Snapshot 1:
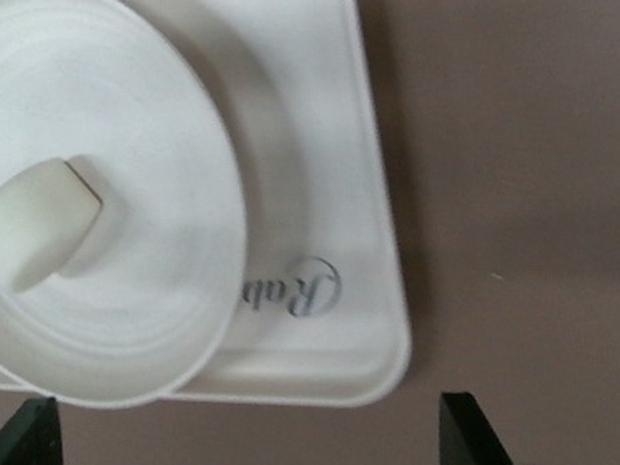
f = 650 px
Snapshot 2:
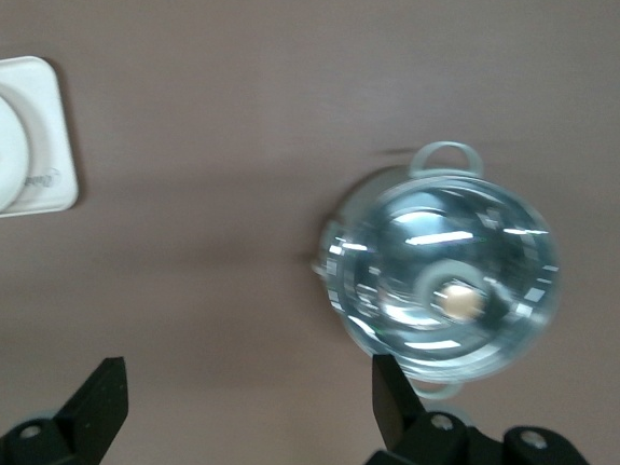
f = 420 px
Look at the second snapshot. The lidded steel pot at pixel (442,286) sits 12.7 inches from the gripper's fingertips.
